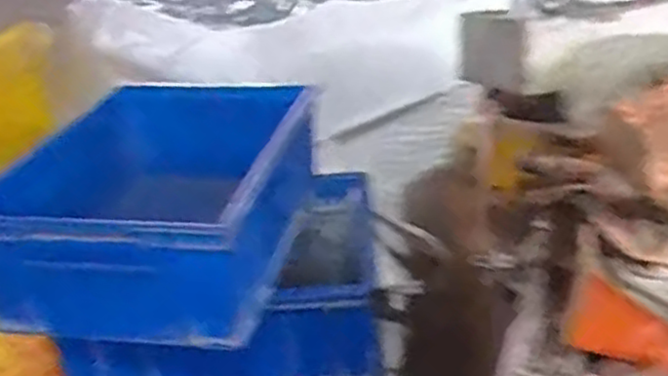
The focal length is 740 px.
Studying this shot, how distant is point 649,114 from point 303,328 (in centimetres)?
41.4

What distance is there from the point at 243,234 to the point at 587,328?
32.0 cm

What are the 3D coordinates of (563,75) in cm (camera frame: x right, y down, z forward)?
(18.3, -9.0, 58.8)

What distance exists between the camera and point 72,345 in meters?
0.719

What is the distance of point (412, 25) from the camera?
1133 millimetres

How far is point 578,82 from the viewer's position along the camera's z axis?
581 millimetres

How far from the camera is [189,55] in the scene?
106.7 centimetres

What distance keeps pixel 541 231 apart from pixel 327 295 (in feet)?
0.788

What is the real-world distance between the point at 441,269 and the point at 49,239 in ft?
2.032

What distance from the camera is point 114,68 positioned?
1.018 m

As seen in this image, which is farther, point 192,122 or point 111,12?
point 111,12

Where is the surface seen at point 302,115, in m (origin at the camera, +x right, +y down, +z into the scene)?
(-0.034, -0.079, 0.810)

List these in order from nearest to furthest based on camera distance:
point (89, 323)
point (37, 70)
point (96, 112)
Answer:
point (89, 323) → point (96, 112) → point (37, 70)

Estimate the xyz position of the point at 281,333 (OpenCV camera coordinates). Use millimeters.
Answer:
(-53, 146, 747)

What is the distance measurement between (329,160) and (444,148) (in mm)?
170

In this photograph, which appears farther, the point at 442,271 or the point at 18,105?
the point at 442,271

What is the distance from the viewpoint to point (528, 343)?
20.76 inches

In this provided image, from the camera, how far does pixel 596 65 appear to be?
1.871 ft

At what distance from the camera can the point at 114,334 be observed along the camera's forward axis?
70.5 cm

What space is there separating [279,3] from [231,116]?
76.4cm

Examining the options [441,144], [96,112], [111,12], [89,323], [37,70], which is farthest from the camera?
[111,12]

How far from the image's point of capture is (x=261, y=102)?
87.9 centimetres

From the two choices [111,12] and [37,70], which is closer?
[37,70]
